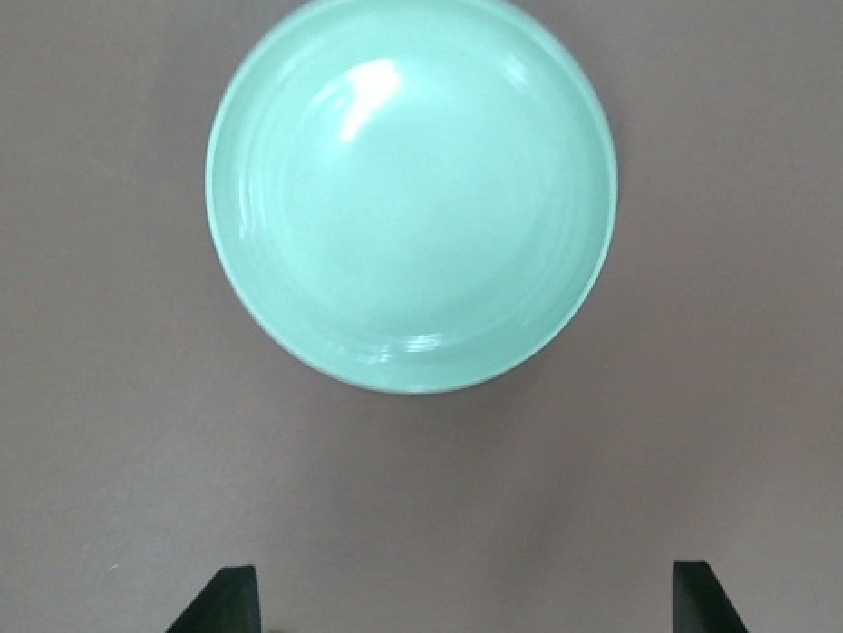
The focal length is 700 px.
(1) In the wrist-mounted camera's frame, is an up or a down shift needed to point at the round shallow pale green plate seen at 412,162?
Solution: up
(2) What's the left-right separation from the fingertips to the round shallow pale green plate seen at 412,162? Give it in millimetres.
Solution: left by 38 mm
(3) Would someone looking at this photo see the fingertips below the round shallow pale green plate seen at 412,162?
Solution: yes
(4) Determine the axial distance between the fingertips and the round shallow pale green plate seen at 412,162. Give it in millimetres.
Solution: 208 mm
